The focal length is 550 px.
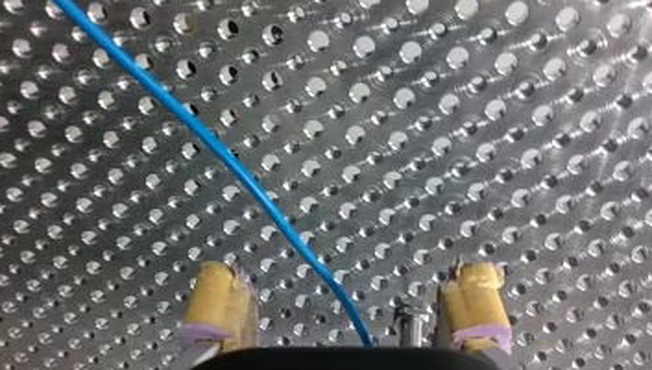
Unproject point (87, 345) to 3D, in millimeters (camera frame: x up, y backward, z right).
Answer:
(-98, -343, -146)

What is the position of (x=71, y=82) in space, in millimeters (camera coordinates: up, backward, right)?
(49, -270, -121)

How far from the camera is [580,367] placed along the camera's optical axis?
0.953ft

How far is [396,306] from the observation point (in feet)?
0.966

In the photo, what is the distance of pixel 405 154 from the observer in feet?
0.844

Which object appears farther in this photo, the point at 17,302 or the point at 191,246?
the point at 17,302

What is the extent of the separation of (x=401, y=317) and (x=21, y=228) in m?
0.216

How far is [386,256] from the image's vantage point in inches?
11.13

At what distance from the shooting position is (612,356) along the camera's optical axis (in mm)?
284

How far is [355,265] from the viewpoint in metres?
0.287

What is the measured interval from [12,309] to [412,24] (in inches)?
11.37

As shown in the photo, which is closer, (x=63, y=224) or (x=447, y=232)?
(x=447, y=232)

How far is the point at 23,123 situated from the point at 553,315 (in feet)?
0.932

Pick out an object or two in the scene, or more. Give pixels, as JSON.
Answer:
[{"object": "blue cable", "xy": [226, 156]}]

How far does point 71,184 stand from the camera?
29.5 cm

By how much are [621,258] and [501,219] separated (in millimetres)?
59

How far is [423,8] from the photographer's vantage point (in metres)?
0.229

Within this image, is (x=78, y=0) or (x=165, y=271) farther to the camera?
(x=165, y=271)
